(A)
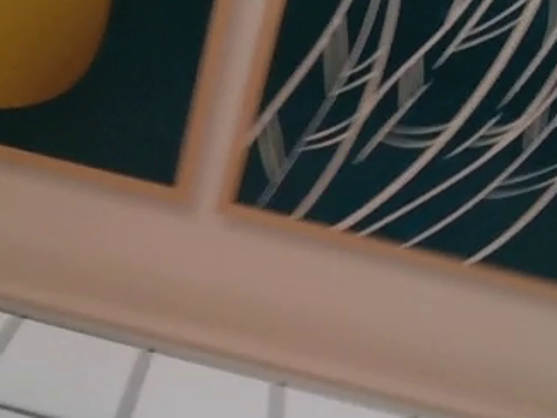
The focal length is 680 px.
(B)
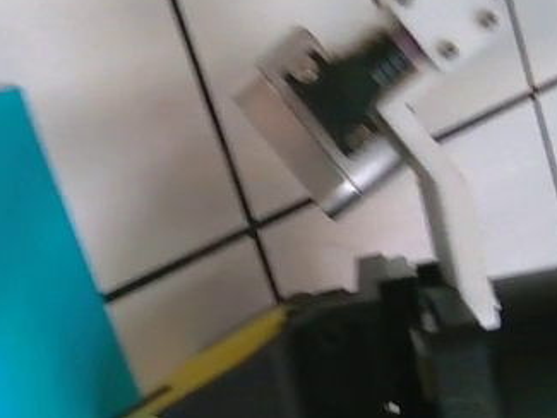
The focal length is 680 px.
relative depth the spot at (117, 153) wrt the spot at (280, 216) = -4.0 cm
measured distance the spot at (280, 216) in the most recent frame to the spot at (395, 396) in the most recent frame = 10.5 cm
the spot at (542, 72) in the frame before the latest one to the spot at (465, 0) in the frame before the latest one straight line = 6.8 cm
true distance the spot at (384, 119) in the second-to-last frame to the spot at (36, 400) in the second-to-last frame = 29.4 cm
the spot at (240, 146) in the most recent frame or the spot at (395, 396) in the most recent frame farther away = The spot at (240, 146) in the most recent frame
